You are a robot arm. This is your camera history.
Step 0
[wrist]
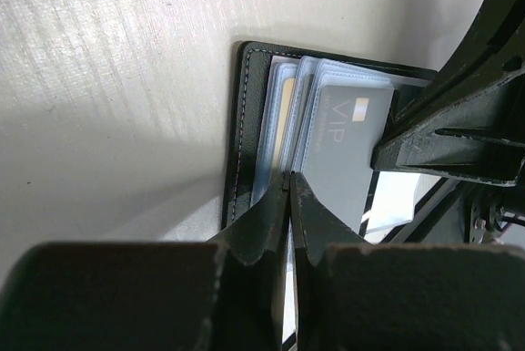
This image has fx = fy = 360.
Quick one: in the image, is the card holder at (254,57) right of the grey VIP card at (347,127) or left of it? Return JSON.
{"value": "left"}
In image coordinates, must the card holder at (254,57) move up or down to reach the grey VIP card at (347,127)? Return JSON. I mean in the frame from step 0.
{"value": "down"}
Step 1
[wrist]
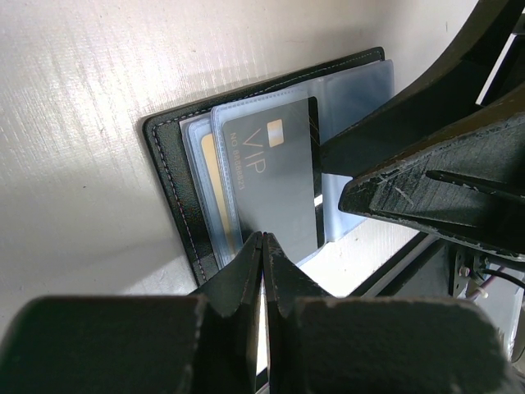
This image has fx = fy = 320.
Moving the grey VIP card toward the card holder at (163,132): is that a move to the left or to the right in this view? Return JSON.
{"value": "left"}
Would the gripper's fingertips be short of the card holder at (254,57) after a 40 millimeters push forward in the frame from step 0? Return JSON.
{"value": false}
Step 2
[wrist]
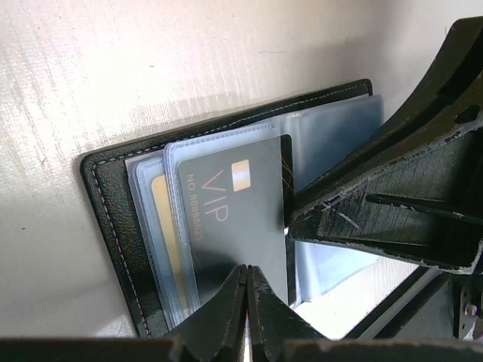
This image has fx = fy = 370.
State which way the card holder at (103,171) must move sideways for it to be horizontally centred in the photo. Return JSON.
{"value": "right"}
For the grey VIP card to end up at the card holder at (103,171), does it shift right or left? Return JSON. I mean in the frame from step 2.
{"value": "left"}
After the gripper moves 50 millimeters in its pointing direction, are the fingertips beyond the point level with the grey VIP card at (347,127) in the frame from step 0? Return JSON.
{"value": true}
